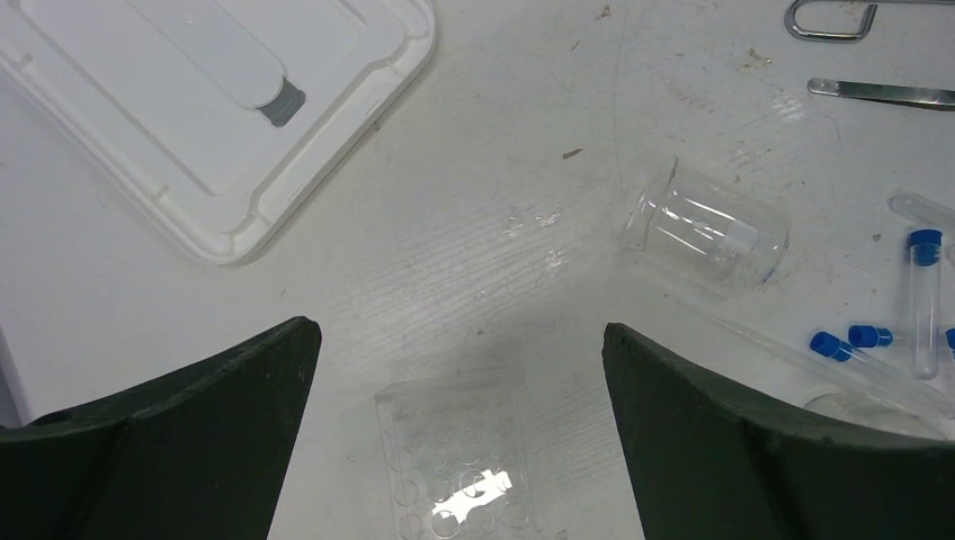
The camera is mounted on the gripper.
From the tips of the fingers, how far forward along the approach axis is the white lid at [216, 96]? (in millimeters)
Around 209 mm.
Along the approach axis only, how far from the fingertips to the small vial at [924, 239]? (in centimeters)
Around 11.1 cm.
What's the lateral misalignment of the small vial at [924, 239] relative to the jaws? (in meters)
0.260 m to the right.
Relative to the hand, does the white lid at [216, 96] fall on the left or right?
Left.
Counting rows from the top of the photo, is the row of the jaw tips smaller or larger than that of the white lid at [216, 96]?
Larger.
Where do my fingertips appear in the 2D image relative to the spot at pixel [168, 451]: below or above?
Above.
